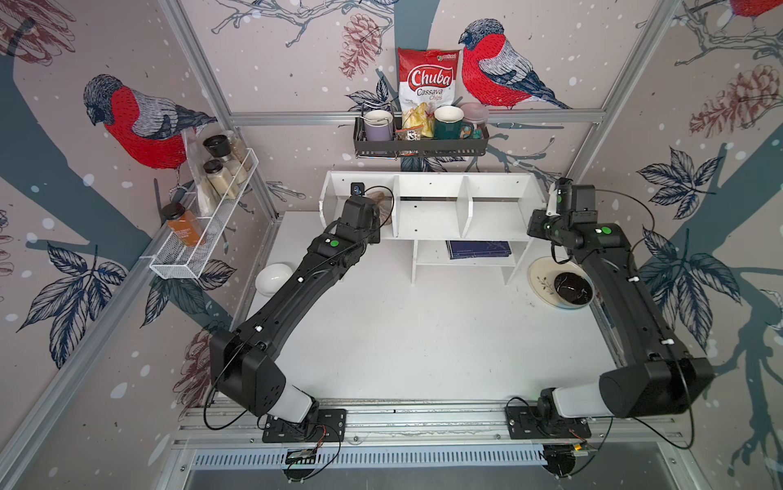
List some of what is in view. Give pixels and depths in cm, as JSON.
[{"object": "black small bowl", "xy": [568, 287], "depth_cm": 96.2}, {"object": "orange spice jar", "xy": [182, 222], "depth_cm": 66.5}, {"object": "purple mug", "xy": [377, 123], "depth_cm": 81.6}, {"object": "clear plastic bag", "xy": [194, 141], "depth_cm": 73.8}, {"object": "red Chuba chips bag", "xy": [428, 76], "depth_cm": 79.6}, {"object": "small candy packet", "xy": [414, 134], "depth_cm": 85.9}]
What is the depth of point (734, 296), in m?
0.612
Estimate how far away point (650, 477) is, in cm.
68.8
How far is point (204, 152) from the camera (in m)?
0.788
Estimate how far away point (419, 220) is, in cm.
87.3
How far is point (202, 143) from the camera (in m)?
0.793
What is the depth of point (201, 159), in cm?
77.4
